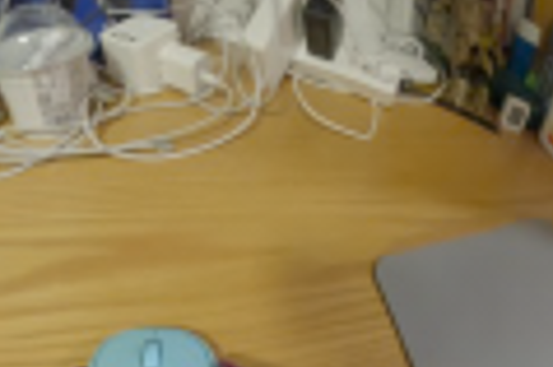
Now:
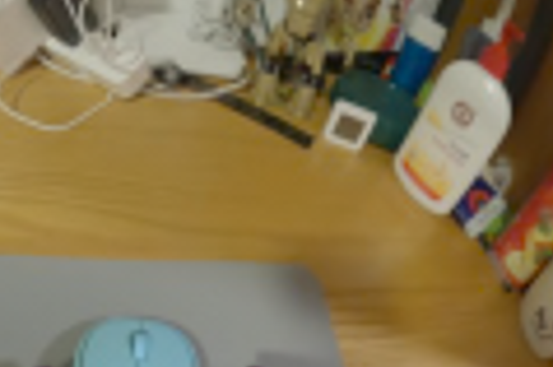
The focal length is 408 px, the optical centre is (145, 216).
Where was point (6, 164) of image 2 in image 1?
[356, 172]
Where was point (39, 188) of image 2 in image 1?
[397, 189]
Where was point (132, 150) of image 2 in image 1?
[426, 150]
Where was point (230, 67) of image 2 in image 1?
[429, 73]
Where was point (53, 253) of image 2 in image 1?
[445, 239]
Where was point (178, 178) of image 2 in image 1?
[464, 168]
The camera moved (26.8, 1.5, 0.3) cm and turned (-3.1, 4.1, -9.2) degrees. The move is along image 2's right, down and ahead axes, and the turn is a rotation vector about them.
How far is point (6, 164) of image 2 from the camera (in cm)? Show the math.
Same point in image 1: (356, 172)
Lens distortion: too large to triangulate
Depth by eye ~ 31.1 cm
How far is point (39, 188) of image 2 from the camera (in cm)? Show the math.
Same point in image 1: (397, 189)
Lens distortion: too large to triangulate
Depth by eye ~ 29.9 cm
